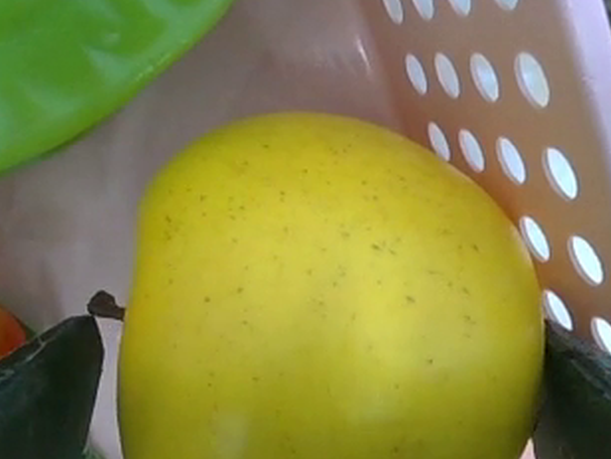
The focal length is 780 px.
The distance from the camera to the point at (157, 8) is 12 centimeters.
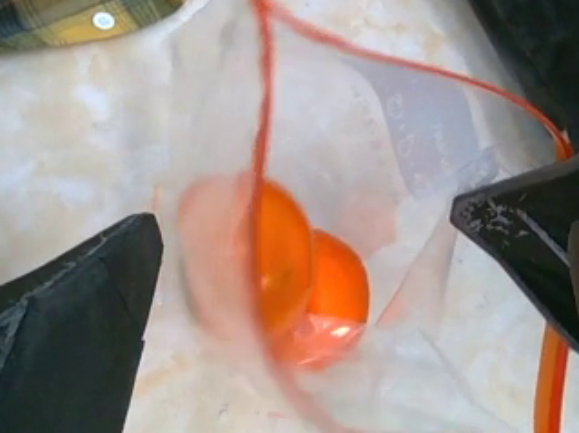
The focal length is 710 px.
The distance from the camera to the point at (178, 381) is 40 centimeters.
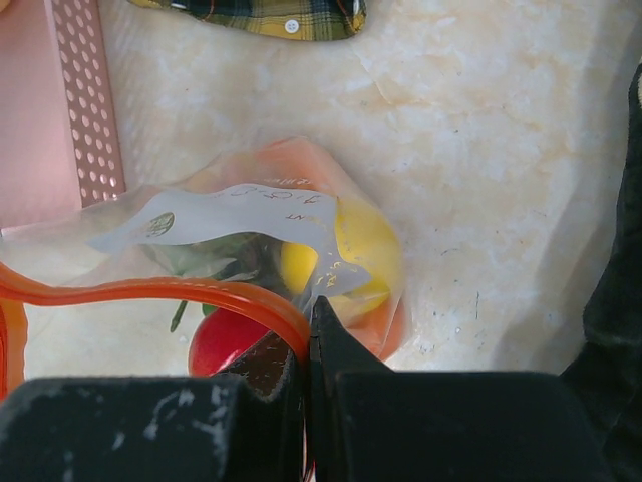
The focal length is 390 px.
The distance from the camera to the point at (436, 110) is 35 centimeters.
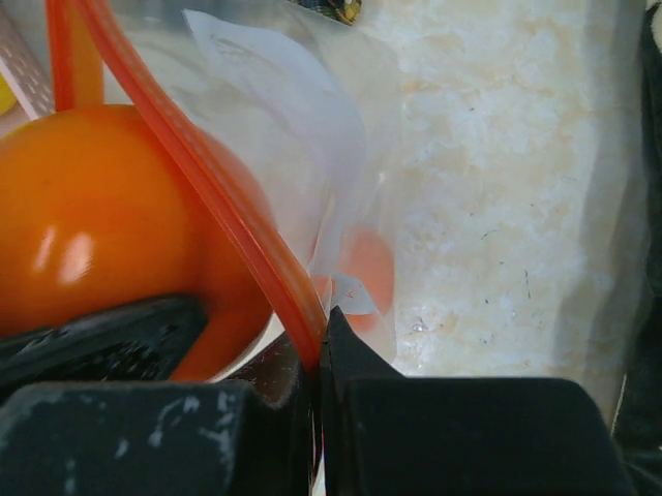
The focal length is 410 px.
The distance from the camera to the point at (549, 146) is 35 centimeters.
